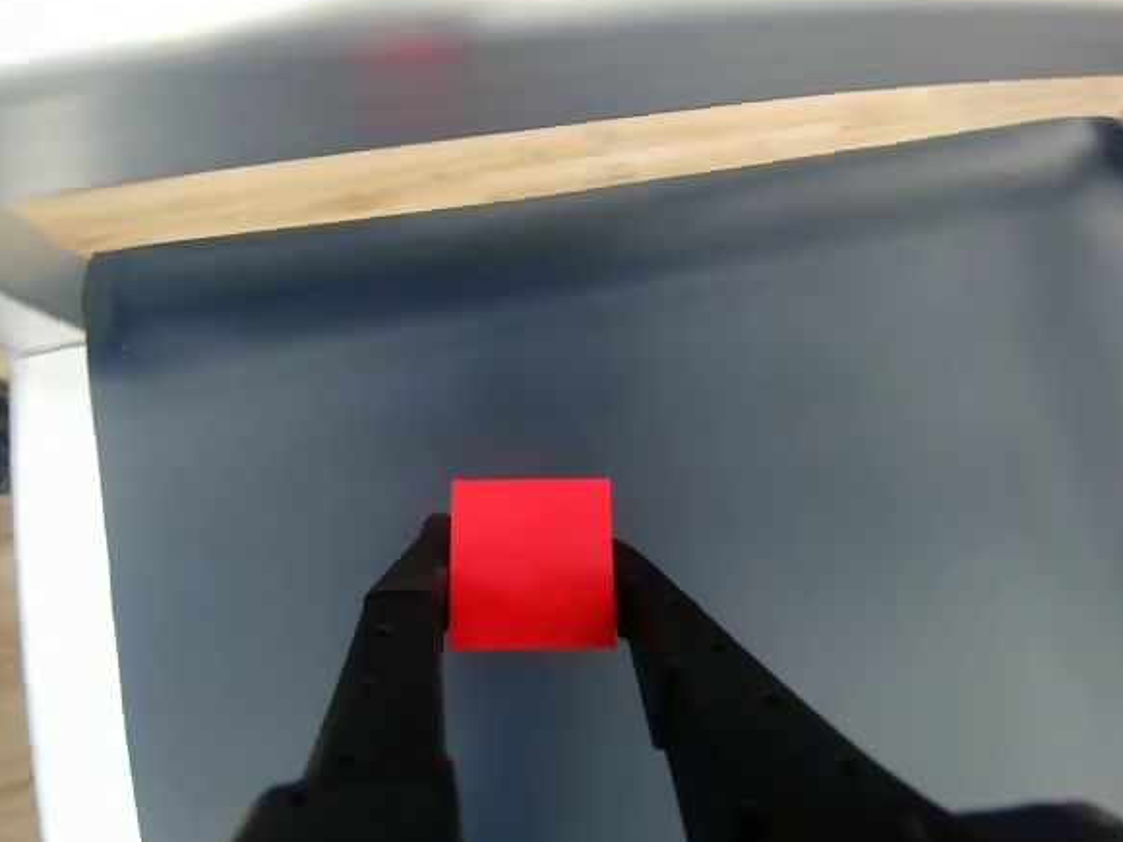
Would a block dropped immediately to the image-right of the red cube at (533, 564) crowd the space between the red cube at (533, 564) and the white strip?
No.
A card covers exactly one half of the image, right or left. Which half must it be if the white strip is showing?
Right.
